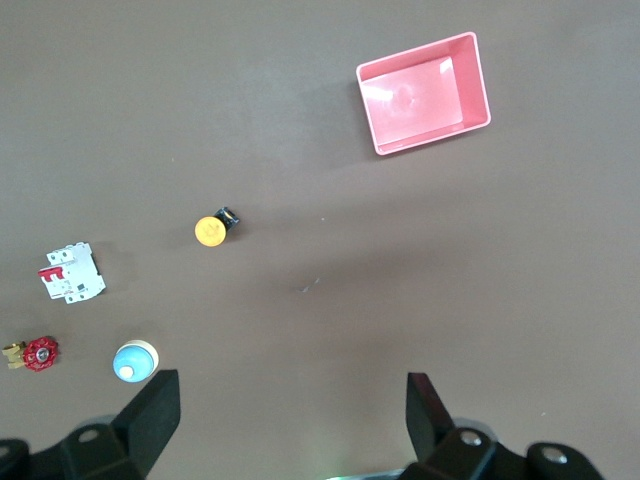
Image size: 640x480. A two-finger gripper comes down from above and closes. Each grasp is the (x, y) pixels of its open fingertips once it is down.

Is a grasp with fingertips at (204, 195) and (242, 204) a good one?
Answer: No

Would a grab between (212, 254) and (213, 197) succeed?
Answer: Yes

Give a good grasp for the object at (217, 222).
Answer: [[203, 209], [230, 244]]

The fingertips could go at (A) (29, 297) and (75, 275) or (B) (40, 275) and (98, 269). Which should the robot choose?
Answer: B

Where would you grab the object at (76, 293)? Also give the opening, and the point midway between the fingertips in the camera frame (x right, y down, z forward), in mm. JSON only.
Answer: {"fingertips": [[65, 244], [78, 302]], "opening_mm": 88, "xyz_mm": [-359, 46, 549]}

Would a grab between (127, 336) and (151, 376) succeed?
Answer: Yes

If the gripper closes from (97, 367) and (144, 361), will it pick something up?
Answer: No

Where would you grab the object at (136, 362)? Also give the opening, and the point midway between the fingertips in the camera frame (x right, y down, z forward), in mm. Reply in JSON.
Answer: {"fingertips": [[118, 341], [157, 371]], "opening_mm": 77, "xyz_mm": [-292, 182, 609]}

